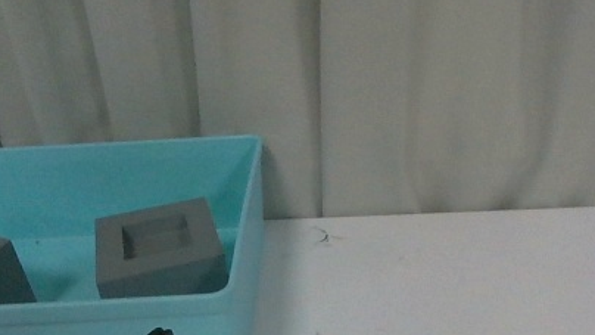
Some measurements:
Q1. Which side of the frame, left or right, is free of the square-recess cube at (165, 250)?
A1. right

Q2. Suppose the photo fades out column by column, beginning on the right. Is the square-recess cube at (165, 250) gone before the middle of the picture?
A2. no

